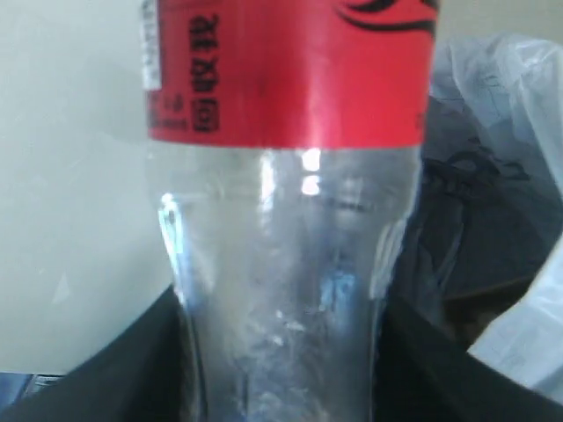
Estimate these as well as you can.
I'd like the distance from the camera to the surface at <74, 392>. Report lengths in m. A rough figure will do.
0.07
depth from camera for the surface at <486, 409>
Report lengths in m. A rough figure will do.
0.06
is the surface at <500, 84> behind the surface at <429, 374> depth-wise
yep
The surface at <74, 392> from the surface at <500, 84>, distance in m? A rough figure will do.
0.22
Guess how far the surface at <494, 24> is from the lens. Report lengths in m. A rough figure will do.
0.47
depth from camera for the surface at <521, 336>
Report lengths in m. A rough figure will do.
0.17
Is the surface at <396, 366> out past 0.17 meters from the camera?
nope
